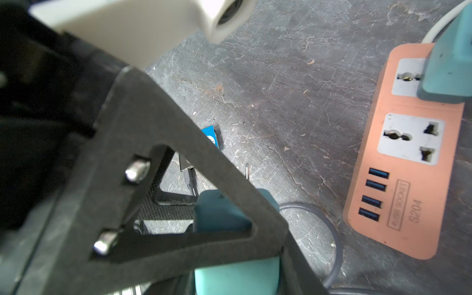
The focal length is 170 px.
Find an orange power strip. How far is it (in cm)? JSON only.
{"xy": [395, 202], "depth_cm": 12.1}
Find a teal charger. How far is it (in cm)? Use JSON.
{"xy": [248, 278], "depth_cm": 7.3}
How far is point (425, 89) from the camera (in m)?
0.122
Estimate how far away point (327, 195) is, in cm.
16.6
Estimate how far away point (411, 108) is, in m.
0.133
